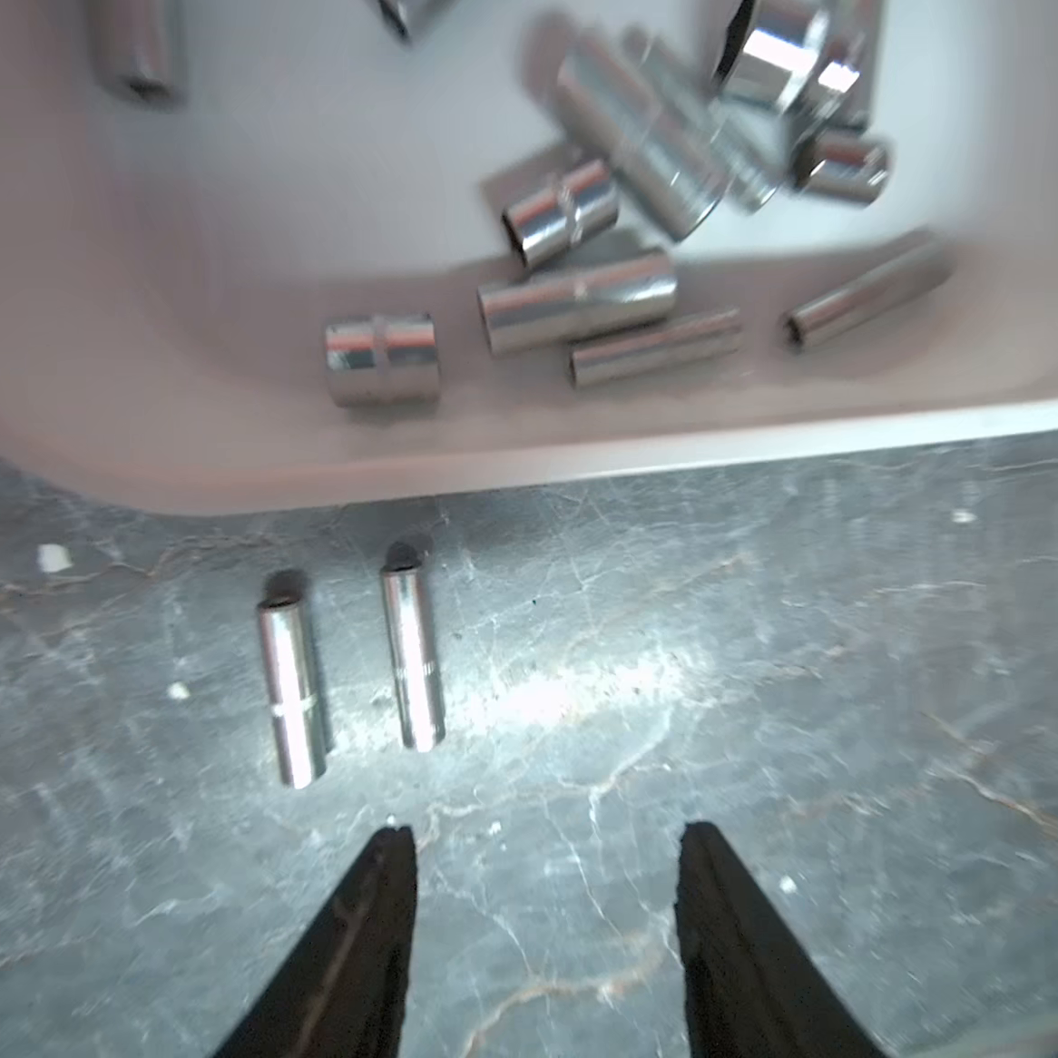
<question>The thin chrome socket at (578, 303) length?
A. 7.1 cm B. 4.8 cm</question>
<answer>B</answer>
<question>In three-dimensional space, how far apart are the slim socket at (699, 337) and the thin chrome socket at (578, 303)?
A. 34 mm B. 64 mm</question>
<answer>A</answer>
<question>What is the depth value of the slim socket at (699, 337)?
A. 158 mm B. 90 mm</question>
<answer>A</answer>
